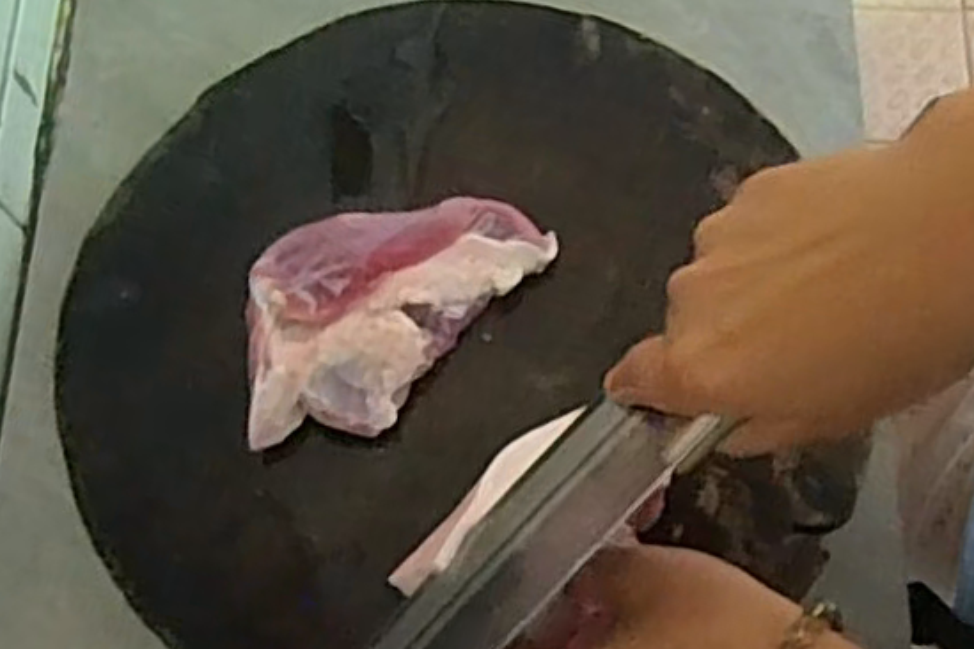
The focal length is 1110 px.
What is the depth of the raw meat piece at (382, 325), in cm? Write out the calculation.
Endpoints: (250, 269), (548, 269)
Real size ≈ 12.2 cm
Size in pixels = 548 - 250 = 298 px
Distance from the camera = focal length * real size / size in pixels = 1110 * 12.2 / 298 = 45.4 cm
